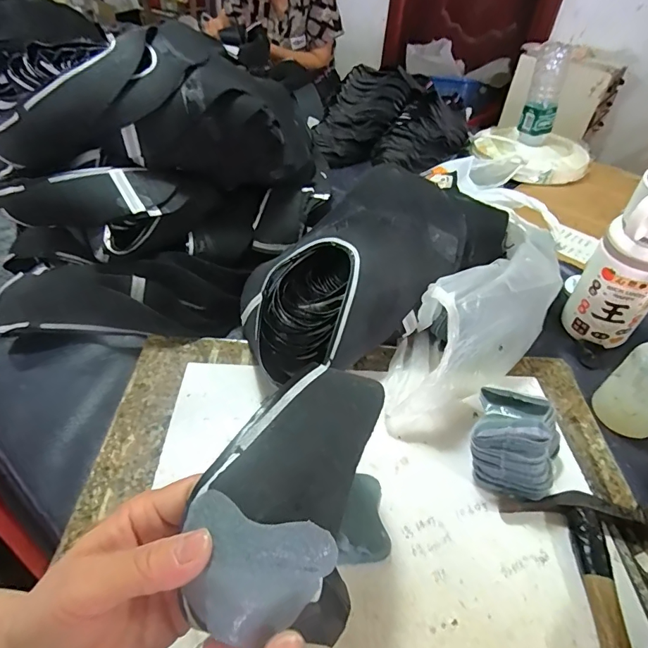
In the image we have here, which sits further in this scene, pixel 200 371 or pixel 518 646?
pixel 200 371

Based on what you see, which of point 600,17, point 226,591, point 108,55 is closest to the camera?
point 226,591

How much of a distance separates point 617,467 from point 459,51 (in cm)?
254.5

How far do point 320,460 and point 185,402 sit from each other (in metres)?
0.26

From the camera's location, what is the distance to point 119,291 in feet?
1.60

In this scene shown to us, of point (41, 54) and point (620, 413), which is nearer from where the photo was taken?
point (620, 413)

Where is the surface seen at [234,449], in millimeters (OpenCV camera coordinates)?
(-45, 63, 220)

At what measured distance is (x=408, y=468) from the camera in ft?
1.31

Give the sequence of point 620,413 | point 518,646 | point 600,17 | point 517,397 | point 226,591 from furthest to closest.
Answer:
point 600,17
point 620,413
point 517,397
point 518,646
point 226,591

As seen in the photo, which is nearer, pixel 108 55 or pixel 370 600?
pixel 370 600

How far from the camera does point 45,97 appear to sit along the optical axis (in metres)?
0.48

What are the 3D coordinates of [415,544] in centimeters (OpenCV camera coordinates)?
(7.4, 18.0, 35.4)

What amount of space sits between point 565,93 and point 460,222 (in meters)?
1.60

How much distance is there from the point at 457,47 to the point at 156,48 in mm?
2344

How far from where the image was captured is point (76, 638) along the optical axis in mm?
184

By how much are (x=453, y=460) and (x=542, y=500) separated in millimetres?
79

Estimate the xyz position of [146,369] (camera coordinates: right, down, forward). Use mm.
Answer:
(-189, 49, 463)

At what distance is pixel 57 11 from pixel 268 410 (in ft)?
3.60

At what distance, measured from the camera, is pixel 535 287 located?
0.46 m

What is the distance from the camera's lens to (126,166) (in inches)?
20.89

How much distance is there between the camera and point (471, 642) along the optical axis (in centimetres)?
30.8

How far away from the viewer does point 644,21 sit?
179.6 centimetres

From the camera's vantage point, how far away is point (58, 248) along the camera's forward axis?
522 mm
